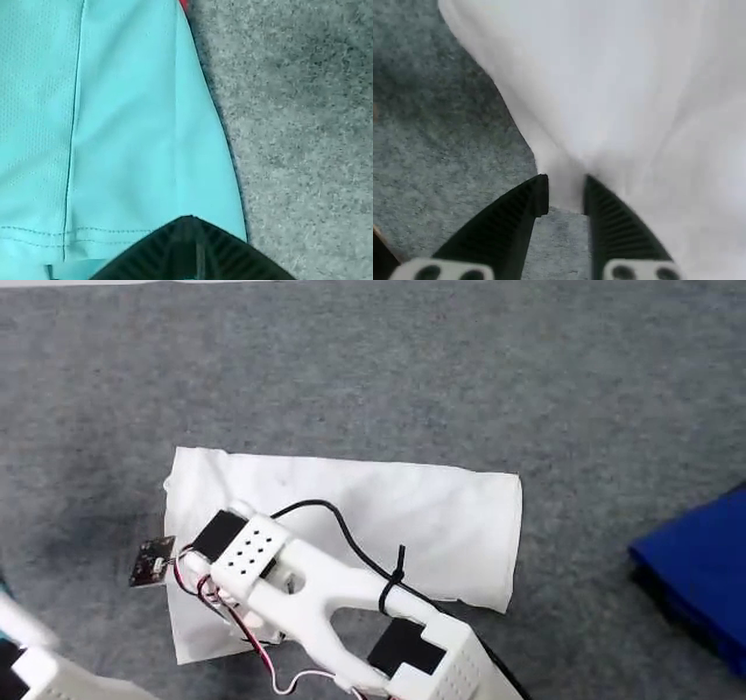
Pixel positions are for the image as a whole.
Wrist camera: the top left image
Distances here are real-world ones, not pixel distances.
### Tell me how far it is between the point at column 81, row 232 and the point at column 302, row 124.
119 mm.

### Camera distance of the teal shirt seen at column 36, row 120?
177 mm.

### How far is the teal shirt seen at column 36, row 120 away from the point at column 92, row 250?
72 mm.

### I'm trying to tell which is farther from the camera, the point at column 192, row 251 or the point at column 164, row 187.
The point at column 164, row 187.

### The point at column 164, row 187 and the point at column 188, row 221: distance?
79 mm.

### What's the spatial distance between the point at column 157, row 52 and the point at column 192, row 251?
95 mm.

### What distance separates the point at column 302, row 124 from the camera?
197 mm.

